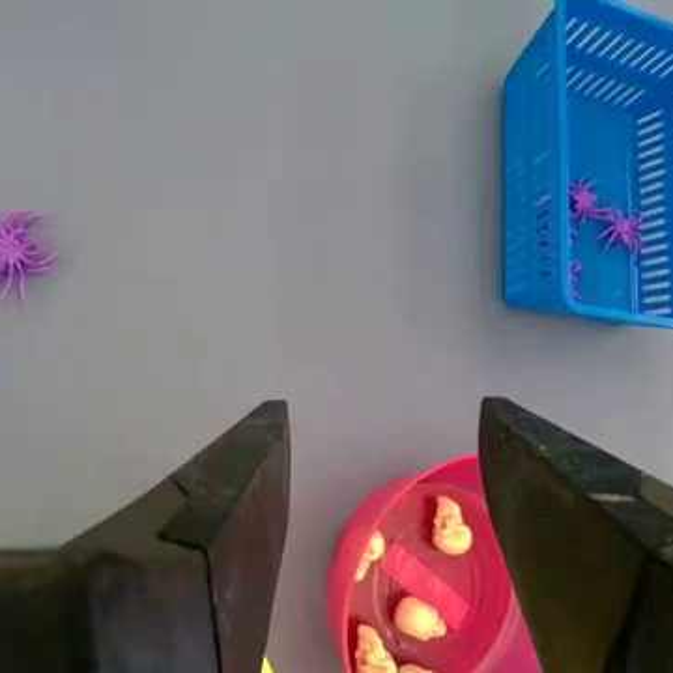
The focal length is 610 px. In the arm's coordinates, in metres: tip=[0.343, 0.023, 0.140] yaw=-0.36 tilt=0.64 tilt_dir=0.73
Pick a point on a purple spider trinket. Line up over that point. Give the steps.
Purple spider trinket: pixel (4, 255)
Going straight down, the gripper lands at: (239, 449)
Offset right in the image ≈ -0.090 m
Offset up in the image ≈ 0.068 m
Image right, in the arm's axes = (cos(yaw), sin(yaw)) = (cos(-0.36), sin(-0.36)) = (0.936, -0.352)
Image up, in the arm's axes = (-sin(yaw), cos(yaw)) = (0.352, 0.936)
Move = offset right × image right + offset up × image up = -0.090 × (0.936, -0.352) + 0.068 × (0.352, 0.936) = (-0.060, 0.095) m
Goal = tip + move = (0.343, 0.023) + (-0.060, 0.095) = (0.283, 0.118) m
Length of the move = √((-0.060)² + 0.095²) = 0.112 m
Lined up to begin with (within 0.02 m)? 0.112 ≥ 0.02, so no
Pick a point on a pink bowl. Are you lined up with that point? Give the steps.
Pink bowl: pixel (462, 582)
Going straight down, the gripper lands at: (239, 449)
Offset right in the image ≈ 0.102 m
Offset up in the image ≈ -0.057 m
Image right, in the arm's axes = (cos(yaw), sin(yaw)) = (cos(-0.36), sin(-0.36)) = (0.936, -0.352)
Image up, in the arm's axes = (-sin(yaw), cos(yaw)) = (0.352, 0.936)
Move = offset right × image right + offset up × image up = 0.102 × (0.936, -0.352) + (-0.057) × (0.352, 0.936) = (0.075, -0.089) m
Goal = tip + move = (0.343, 0.023) + (0.075, -0.089) = (0.418, -0.066) m
Length of the move = √(0.075² + (-0.089)²) = 0.116 m
Lined up (within 0.02 m)? 0.116 ≥ 0.02, so no
